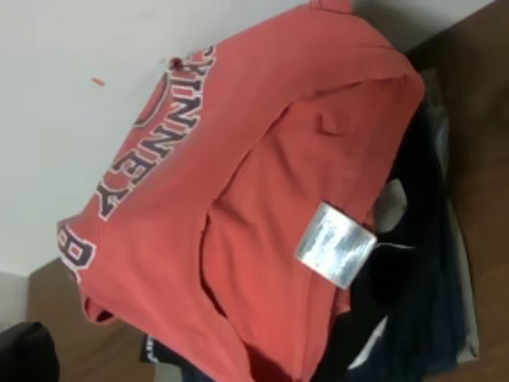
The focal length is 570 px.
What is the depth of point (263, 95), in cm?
33.6
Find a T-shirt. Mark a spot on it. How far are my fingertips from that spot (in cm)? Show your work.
Where the fingertips would meet: at (320, 348), depth ≈ 9.5 cm
T-shirt: at (277, 113), depth ≈ 32.6 cm
Ahead = object depth - fingertip depth = 32.6 - 9.5 = 23.1 cm
Right of the fingertips ≈ -2.7 cm
Down from the fingertips ≈ -5.2 cm
Distance = √(ahead² + right² + down²) = √(23.1² + (-2.7)² + (-5.2)²) = 23.8 cm
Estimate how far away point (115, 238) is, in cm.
33.6
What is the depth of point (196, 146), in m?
0.34
